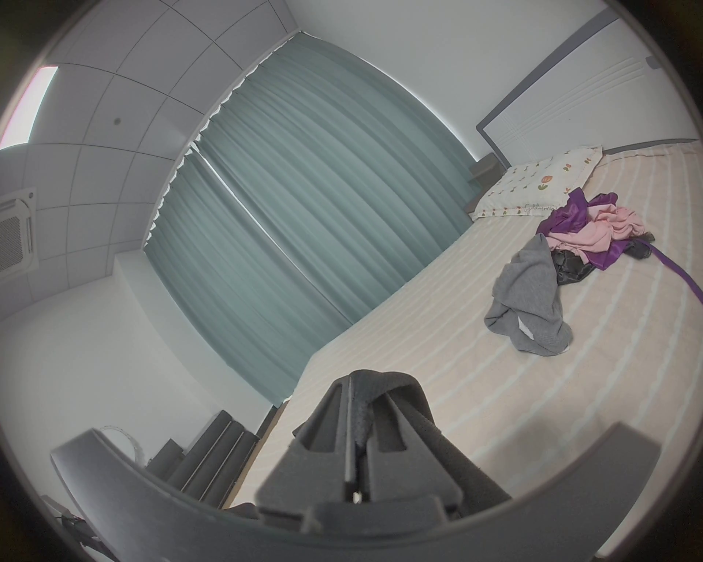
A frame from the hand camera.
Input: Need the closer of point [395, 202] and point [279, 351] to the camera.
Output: Point [395, 202]
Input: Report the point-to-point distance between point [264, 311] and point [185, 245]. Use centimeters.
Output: 122 cm
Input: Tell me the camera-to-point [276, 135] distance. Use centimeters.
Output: 133 cm
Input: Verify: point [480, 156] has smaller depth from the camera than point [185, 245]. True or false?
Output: True
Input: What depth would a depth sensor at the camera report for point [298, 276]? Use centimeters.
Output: 163 cm
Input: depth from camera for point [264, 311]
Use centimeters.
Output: 176 cm
